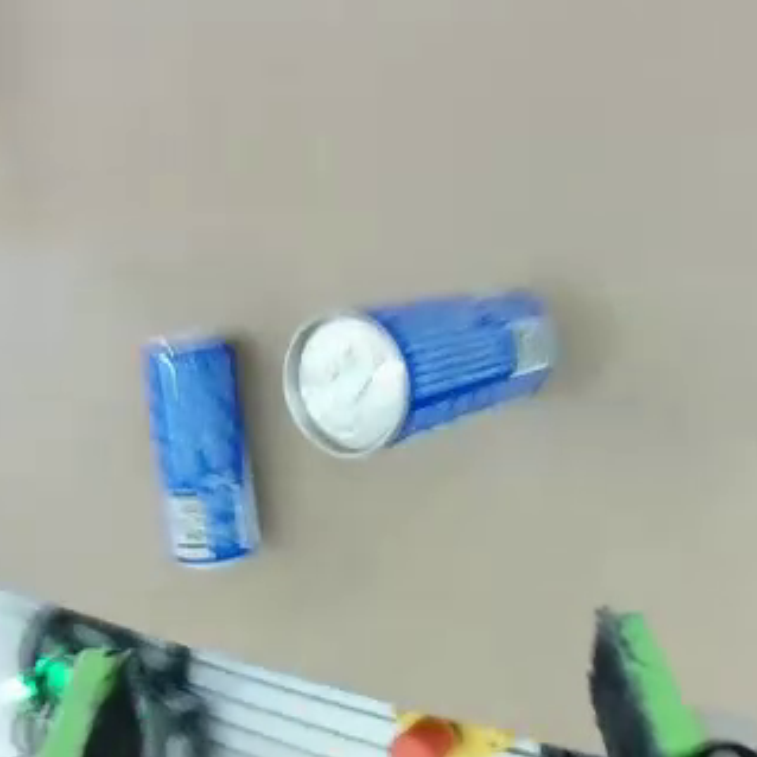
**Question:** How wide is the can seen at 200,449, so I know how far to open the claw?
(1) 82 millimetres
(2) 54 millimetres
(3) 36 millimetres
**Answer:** (2) 54 millimetres

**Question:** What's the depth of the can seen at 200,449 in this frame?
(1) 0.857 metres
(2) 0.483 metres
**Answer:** (2) 0.483 metres

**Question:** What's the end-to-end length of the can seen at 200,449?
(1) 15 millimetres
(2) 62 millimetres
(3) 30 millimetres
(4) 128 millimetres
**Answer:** (4) 128 millimetres

